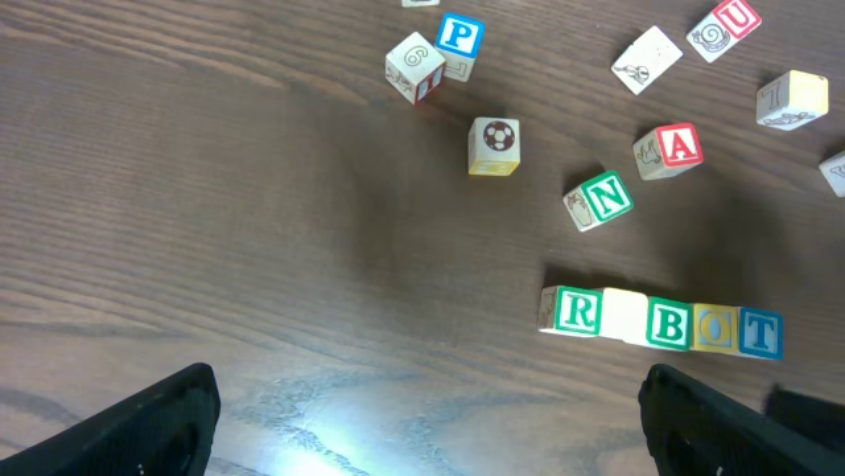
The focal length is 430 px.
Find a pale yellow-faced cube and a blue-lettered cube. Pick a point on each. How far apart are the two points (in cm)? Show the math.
Pale yellow-faced cube: at (494, 132), depth ~ 28.3 cm
Blue-lettered cube: at (462, 31), depth ~ 29.6 cm
Difference in the image plane ~ 7.6 cm
Depth difference = 29.6 - 28.3 = 1.3 cm
Total distance = sqrt(difference in the image plane**2 + depth difference**2) = sqrt(7.6**2 + 1.3**2) = 7.7 cm
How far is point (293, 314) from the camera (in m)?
0.281
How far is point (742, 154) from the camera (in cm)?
33.2
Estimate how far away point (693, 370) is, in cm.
29.7
